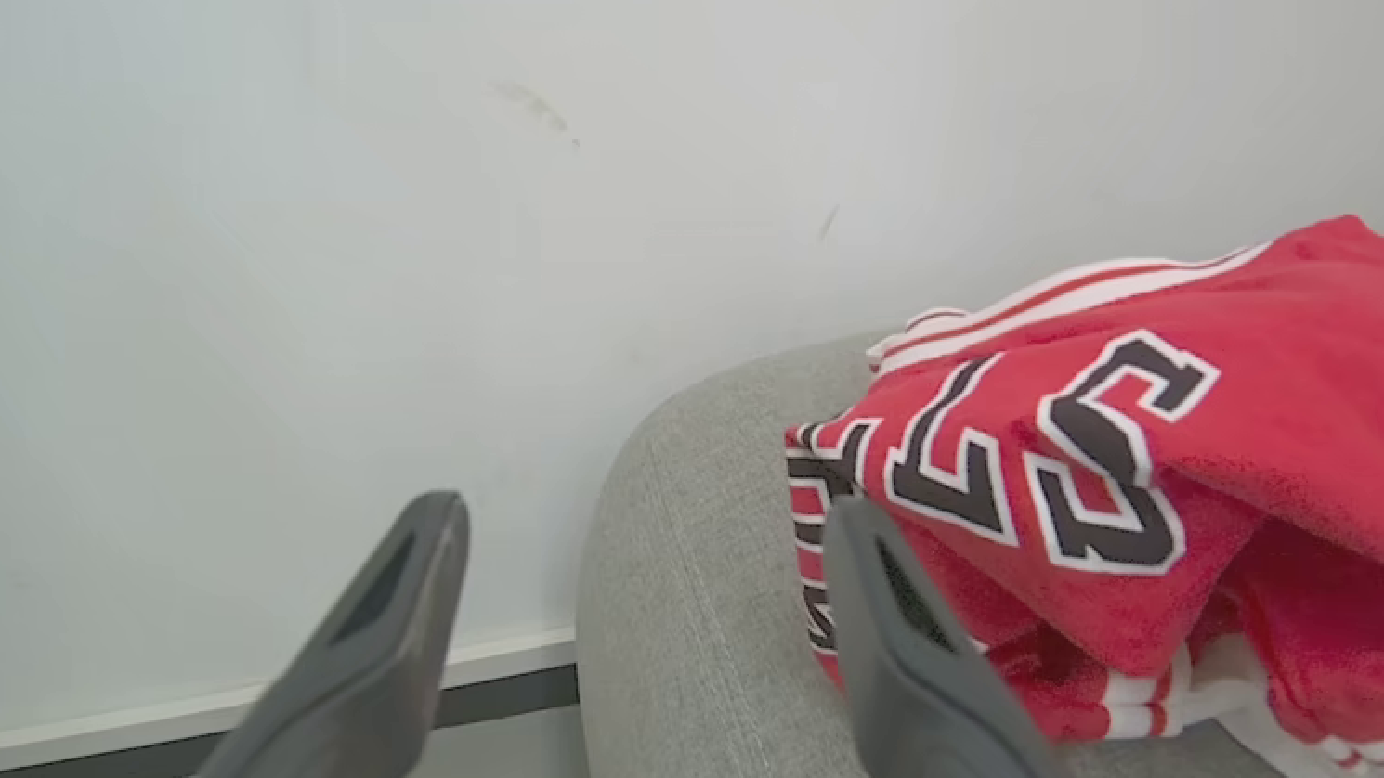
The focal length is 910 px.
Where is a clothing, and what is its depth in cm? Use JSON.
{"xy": [1143, 442], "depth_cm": 14.8}
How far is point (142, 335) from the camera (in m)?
0.481
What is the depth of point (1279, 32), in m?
0.503
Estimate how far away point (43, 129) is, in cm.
42.2
